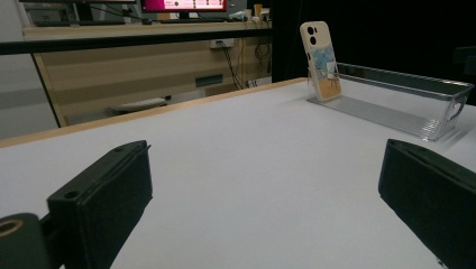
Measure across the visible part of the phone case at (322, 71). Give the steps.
True size ≈ 16.8 cm
Endpoints: (312, 22), (328, 100)
Size in pixels = √((328 − 312)² + (100 − 22)²) = 80 px
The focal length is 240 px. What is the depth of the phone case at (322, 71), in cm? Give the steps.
Distance from the camera = focal length × true size ÷ size in pixels = 240 × 16.8 ÷ 80 = 50.4 cm
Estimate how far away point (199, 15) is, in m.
1.880
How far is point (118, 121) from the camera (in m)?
0.503
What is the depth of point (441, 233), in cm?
7.0
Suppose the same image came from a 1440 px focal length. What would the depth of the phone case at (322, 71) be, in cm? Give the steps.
Distance from the camera = focal length × true size ÷ size in pixels = 1440 × 16.8 ÷ 80 = 302.4 cm
